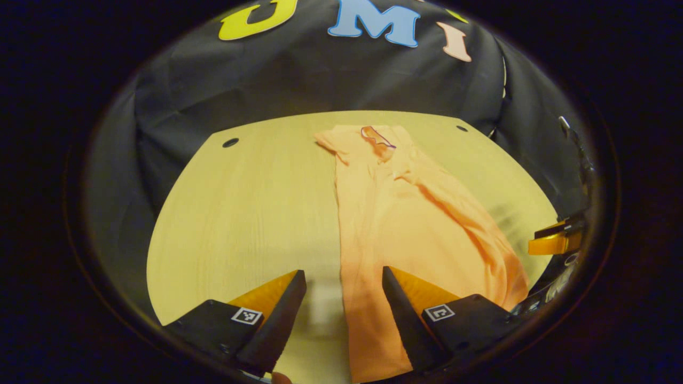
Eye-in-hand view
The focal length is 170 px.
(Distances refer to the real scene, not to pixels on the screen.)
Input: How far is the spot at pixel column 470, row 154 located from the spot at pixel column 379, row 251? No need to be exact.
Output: 0.47 meters.
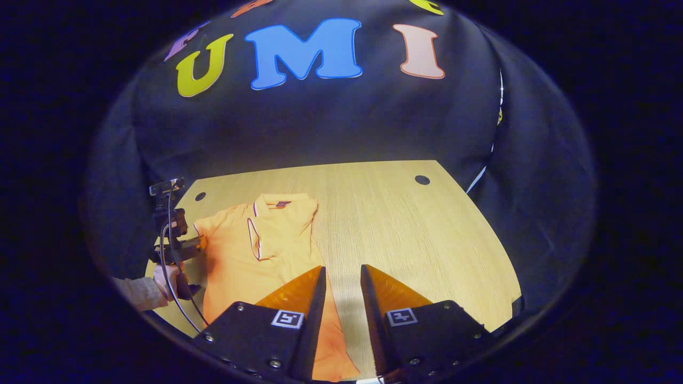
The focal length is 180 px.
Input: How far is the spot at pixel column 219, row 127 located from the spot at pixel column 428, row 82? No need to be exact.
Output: 0.81 meters.
